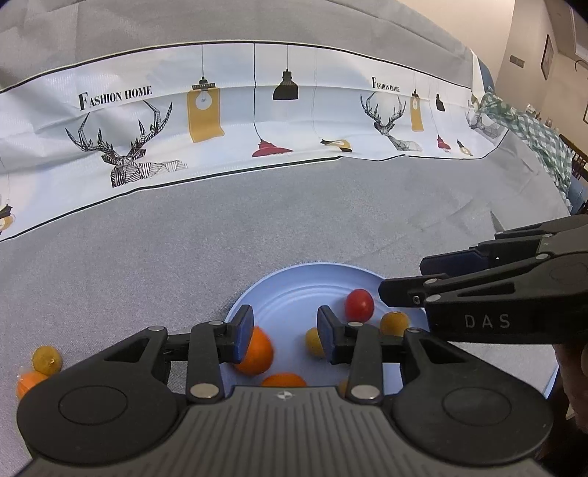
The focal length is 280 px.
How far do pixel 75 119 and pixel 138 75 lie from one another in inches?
4.92

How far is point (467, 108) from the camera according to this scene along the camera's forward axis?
83.8cm

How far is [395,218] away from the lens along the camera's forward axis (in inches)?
15.33

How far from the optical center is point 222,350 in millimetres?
100

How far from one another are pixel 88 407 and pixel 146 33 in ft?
1.630

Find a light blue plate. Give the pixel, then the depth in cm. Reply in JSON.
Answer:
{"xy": [294, 290], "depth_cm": 25.5}

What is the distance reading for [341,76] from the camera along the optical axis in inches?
20.54

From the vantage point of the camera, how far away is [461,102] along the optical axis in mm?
810

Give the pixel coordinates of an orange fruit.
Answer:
[29,382]

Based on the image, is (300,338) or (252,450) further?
(300,338)

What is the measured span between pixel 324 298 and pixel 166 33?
47.2cm

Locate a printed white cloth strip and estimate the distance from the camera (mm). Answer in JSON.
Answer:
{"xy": [257, 121], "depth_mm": 500}

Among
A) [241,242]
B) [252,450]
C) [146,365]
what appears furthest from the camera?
[241,242]

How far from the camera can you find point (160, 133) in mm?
411

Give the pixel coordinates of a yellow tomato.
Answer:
[46, 360]

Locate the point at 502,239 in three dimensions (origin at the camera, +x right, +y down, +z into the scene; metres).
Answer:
(0.157, -0.005, 0.154)

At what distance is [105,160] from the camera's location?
36.7cm

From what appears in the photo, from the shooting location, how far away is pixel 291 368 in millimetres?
205

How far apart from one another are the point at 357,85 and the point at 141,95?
47.2 centimetres

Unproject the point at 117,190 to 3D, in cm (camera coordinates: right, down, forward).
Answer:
(-23.8, -7.9, 32.8)

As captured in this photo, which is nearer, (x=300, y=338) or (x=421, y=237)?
(x=300, y=338)
